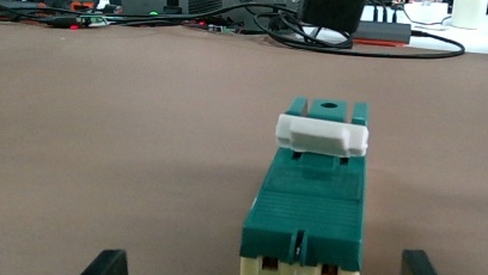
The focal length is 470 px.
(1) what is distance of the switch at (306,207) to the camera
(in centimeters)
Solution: 17.9 centimeters
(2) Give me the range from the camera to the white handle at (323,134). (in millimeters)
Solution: 190 millimeters
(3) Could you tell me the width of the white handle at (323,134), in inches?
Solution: 0.6 inches
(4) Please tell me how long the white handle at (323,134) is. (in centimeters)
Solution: 3.9 centimeters
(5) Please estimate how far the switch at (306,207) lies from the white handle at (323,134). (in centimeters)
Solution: 3.0 centimeters
